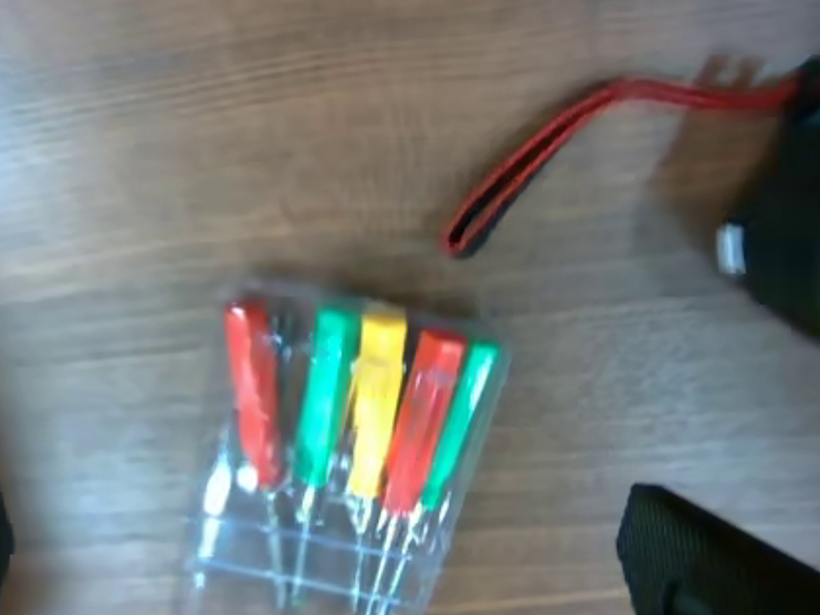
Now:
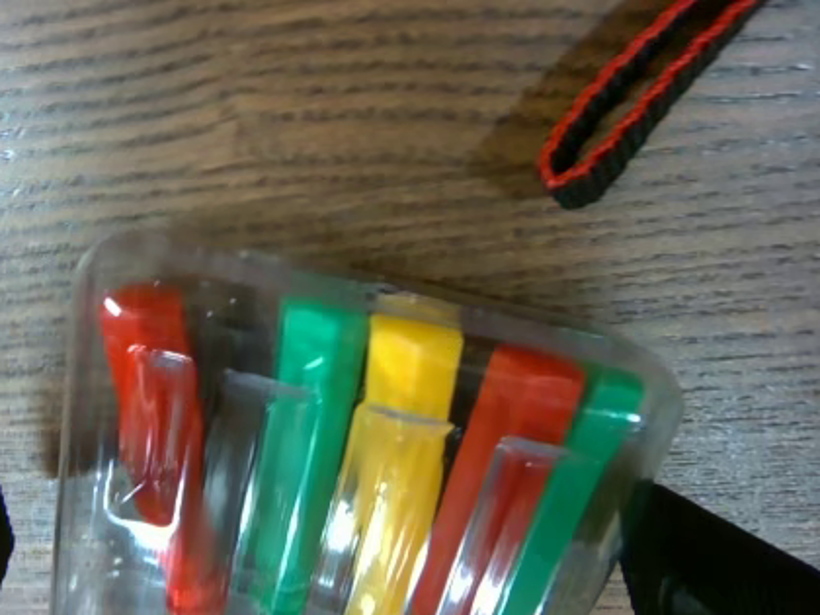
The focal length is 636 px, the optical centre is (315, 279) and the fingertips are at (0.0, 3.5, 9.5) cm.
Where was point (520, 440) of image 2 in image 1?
[437, 374]
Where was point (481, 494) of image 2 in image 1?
[419, 403]
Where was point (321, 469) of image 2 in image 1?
[338, 395]
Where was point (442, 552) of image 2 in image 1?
[400, 437]
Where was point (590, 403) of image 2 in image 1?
[471, 355]
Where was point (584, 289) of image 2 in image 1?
[471, 300]
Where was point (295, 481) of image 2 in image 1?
[325, 401]
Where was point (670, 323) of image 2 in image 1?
[516, 317]
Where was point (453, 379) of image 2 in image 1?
[403, 344]
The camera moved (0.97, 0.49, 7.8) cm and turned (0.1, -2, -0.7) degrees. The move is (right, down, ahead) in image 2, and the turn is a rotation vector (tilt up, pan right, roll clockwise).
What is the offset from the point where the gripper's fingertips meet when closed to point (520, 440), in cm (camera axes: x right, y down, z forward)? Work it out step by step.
Match in image 1: (437, 374)
Lens distortion: small
Without the rotation = (437, 374) rotated by (-0.1, 2, 0.7) degrees = (459, 377)
Shift in y = 377 - 440 = -63 px
Pixels from centre = 377 - 279 = 98 px
Depth = (focal length * move down - pixels from centre * move ahead) / shift = (636 * 0.49 - 98 * 7.8) / (-63) = (311.64 - 764.4) / (-63) = -452.76 / (-63) = 7.2 cm
Right of the camera = (x - centre x) * depth / focal length = (520 - 315) * 7.2 / 636 = 2.3 cm
Down from the camera = (y - centre y) * depth / focal length = (440 - 279) * 7.2 / 636 = 1.8 cm
Offset = (right, down, depth) - fingertips = (2.3, 1.8, 7.2) - (0.0, 3.5, 9.5) = (2.3, -1.7, -2.3) cm
Between the fingers? no
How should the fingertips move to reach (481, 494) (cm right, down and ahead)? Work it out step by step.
Match in image 1: (419, 403)
Lens distortion: small
Without the rotation = (419, 403) rotated by (-0.1, 2, 0.7) degrees = (440, 406)
Shift in y = 406 - 494 = -88 px
Pixels from centre = 406 - 279 = 127 px
Depth = (focal length * move down - pixels from centre * move ahead) / shift = (636 * 0.49 - 127 * 7.8) / (-88) = (311.64 - 990.6) / (-88) = -678.96 / (-88) = 7.7 cm
Right of the camera = (x - centre x) * depth / focal length = (481 - 315) * 7.7 / 636 = 2.0 cm
Down from the camera = (y - centre y) * depth / focal length = (494 - 279) * 7.7 / 636 = 2.6 cm
Offset = (right, down, depth) - fingertips = (2.0, 2.6, 7.7) - (0.0, 3.5, 9.5) = (2.0, -0.9, -1.8) cm
Between the fingers? maybe
